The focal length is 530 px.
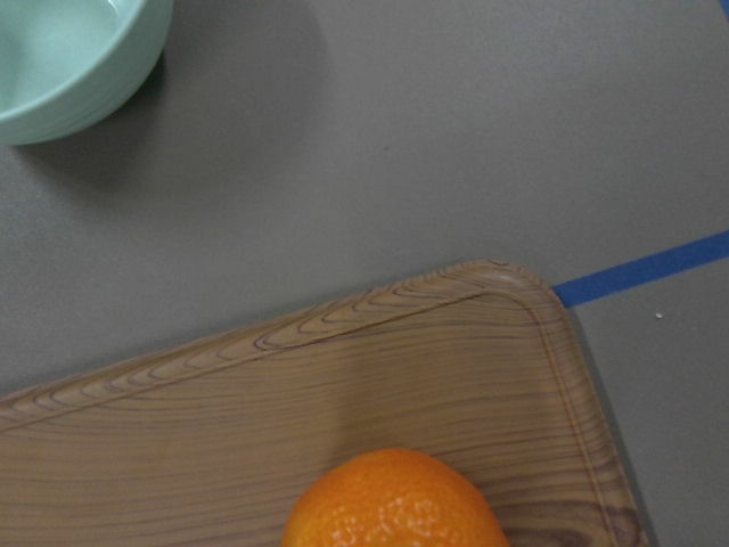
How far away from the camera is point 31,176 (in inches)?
9.24

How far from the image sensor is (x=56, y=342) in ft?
0.721

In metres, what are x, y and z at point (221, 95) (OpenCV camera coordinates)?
(-0.064, -0.081, 0.236)

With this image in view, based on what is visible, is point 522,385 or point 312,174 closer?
point 522,385

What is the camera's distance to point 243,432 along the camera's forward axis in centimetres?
19.9

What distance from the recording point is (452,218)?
0.218 m

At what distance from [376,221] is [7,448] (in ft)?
0.553

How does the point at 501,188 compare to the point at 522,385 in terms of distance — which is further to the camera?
the point at 501,188

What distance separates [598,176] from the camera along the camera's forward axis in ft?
0.713

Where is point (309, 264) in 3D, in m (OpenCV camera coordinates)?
(-0.023, -0.005, 0.219)

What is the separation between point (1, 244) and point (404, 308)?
0.581ft

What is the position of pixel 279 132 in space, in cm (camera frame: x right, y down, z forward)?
(-3.7, -6.3, 23.1)

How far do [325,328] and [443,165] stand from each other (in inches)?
3.32

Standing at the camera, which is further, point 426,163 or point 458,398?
point 426,163

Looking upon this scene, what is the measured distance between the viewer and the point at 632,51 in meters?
0.227

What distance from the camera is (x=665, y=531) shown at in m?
0.192

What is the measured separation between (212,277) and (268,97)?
3.28 inches

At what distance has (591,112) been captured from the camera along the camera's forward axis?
223mm

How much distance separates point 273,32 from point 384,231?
0.106m

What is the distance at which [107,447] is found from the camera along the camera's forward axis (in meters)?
0.201

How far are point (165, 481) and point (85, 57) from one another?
18.8 cm
